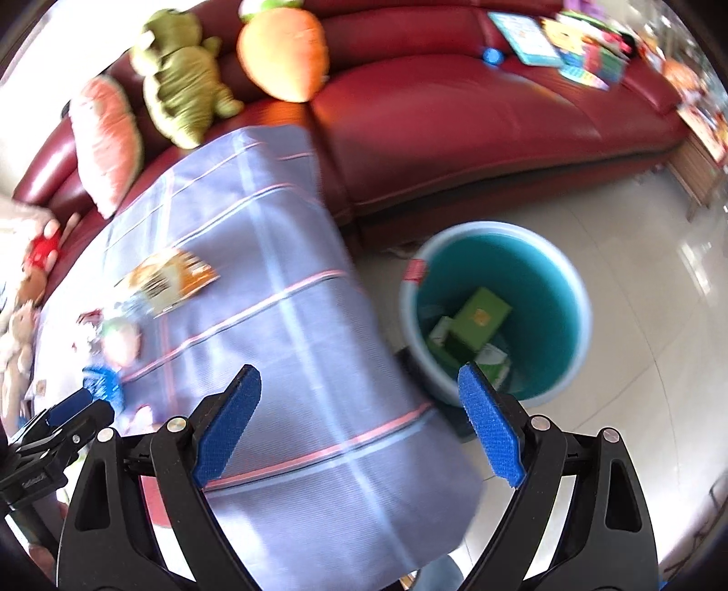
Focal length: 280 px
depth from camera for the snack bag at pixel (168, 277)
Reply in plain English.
In camera coordinates, the snack bag at pixel (168, 277) has a depth of 23.7 cm.
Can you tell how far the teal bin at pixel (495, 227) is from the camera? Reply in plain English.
The teal bin at pixel (495, 227) is at a depth of 32.6 cm.
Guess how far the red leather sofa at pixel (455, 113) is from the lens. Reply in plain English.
The depth of the red leather sofa at pixel (455, 113) is 46.4 cm.
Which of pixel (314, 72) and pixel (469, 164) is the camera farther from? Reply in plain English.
Of the two, pixel (314, 72) and pixel (469, 164), the farther is pixel (314, 72).
